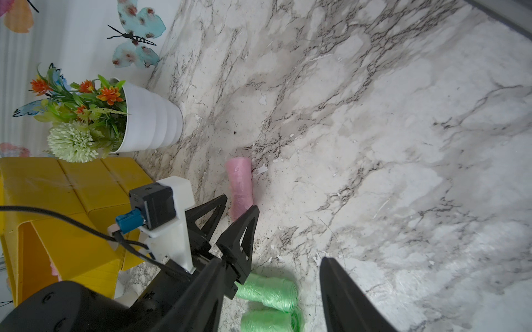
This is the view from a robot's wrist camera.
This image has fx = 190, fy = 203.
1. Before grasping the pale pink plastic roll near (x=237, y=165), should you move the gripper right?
No
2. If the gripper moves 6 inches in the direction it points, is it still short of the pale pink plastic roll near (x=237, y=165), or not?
Yes
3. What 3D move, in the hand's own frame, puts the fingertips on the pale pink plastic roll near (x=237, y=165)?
2.0 inches left, 1.9 inches down, 8.2 inches forward
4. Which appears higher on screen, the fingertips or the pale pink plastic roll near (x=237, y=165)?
The pale pink plastic roll near (x=237, y=165)
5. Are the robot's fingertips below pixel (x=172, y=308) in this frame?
No
